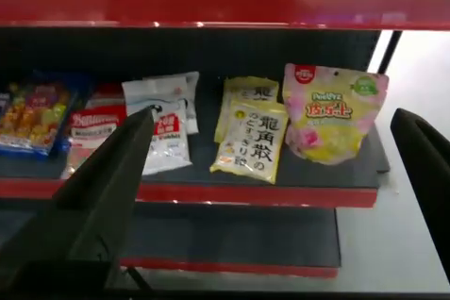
Query: How wide must the gripper open to fit around the pink-green bag?
Result: 6.2 in
